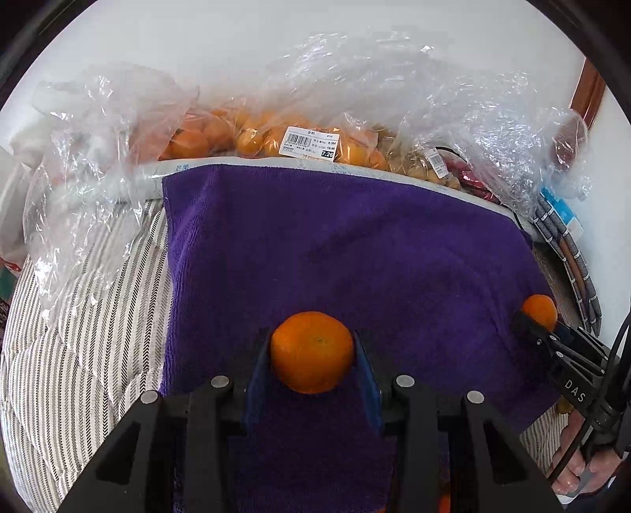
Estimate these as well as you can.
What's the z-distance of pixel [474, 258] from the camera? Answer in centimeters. Around 19.8 centimeters
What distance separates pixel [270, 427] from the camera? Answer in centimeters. Around 10.2 centimeters
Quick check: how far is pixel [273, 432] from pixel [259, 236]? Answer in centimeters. Around 11.7 centimeters
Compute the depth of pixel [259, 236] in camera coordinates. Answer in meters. Around 0.154 meters
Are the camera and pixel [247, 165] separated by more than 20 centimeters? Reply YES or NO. NO
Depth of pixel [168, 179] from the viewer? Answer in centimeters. Around 14.0 centimeters
